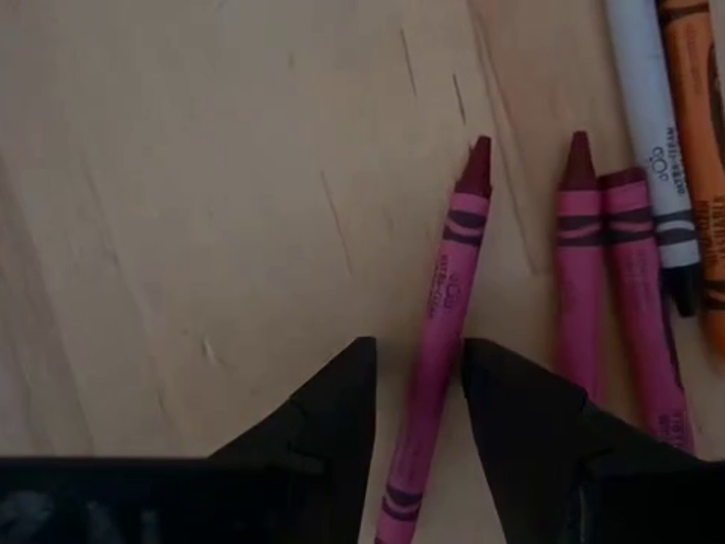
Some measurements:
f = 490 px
Tell me how to nudge the arm so it's aiming right at the orange crayon at (x=691, y=55). I need it in cm. right by 5 cm; up by 6 cm
Give the lateral move that would center the gripper on the pink crayon at (x=580, y=259). I need it in cm. right by 3 cm
Lining up with the magenta crayon at (x=630, y=225) — what's the left/right and up/down move for the gripper? I need it in cm. right by 4 cm; up by 3 cm
If the gripper moves 2 cm in the direction it points, is it still short of the orange crayon at (x=691, y=55), or not? Reply YES or NO. NO
